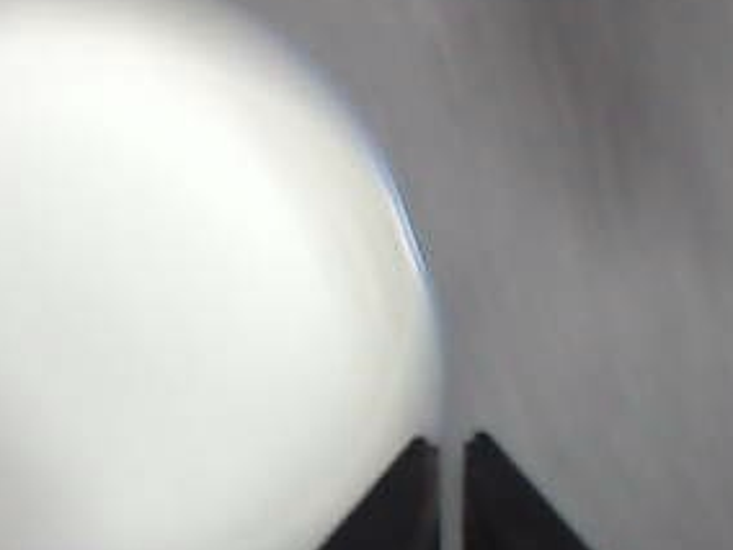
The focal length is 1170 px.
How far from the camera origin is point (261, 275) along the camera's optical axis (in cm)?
39.2

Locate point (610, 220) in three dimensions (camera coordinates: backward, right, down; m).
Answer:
(-0.462, 0.097, -0.022)

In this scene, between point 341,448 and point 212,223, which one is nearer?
point 341,448

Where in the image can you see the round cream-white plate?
(50, 293)

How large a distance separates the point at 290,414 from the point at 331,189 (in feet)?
0.307

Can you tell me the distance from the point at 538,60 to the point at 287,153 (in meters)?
0.131

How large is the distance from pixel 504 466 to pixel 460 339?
0.307 m

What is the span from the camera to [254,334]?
378 mm

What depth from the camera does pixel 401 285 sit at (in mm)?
413

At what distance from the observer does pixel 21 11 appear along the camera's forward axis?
430mm

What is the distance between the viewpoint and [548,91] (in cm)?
48.6

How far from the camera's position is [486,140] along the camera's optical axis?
18.28 inches

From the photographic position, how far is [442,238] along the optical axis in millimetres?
436

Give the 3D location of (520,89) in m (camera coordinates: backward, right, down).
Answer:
(-0.482, 0.064, -0.078)

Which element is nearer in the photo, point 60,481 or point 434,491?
point 434,491

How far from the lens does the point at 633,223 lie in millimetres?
465

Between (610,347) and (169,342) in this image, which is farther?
(610,347)

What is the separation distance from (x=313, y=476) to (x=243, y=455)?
22mm
